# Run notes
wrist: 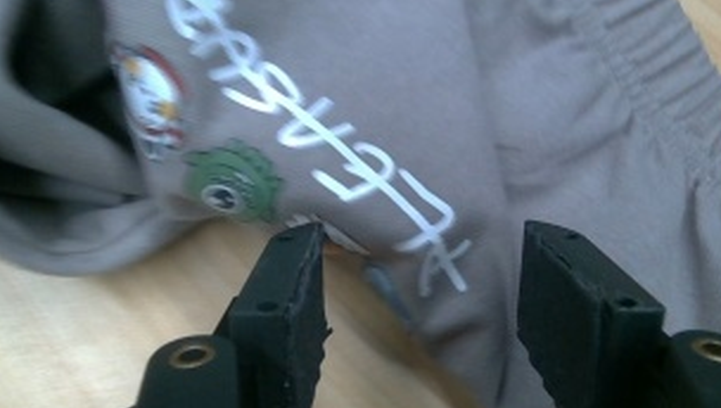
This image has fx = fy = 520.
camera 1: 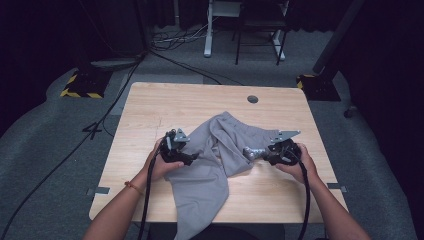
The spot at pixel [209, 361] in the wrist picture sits 0.07 metres from the camera.
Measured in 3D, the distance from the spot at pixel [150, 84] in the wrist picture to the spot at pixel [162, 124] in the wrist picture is 0.01 metres.
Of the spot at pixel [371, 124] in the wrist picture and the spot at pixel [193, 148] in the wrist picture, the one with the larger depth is the spot at pixel [371, 124] in the wrist picture.
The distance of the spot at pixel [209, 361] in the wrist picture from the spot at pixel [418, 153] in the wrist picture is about 0.11 metres.
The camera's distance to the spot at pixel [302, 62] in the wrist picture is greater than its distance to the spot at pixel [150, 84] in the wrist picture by 0.03 metres.
